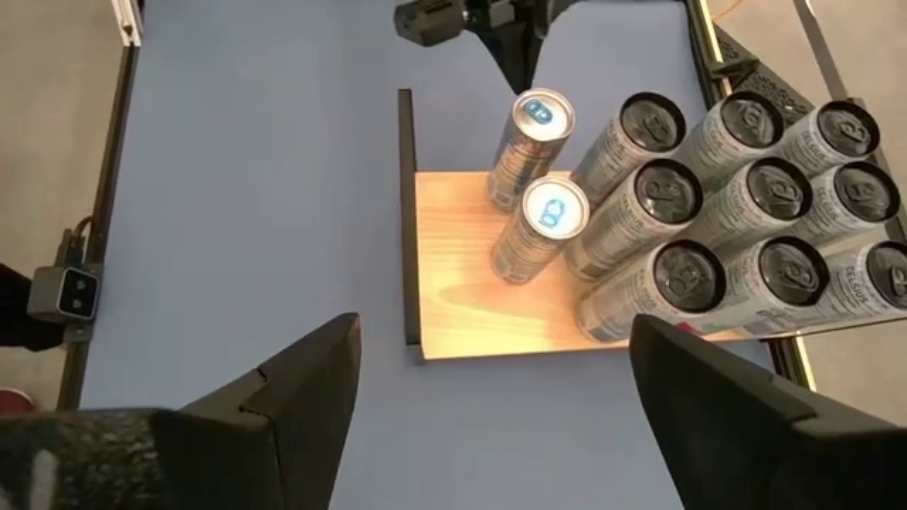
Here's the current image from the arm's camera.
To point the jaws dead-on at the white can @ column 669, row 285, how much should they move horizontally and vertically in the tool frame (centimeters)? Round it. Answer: Right: 14 centimeters; down: 8 centimeters
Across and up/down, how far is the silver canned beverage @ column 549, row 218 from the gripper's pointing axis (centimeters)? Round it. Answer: Right: 6 centimeters; down: 4 centimeters
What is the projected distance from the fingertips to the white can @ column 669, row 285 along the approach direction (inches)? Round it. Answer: About 8 inches
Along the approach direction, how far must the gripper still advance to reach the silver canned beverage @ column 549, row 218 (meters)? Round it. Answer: About 0.25 meters
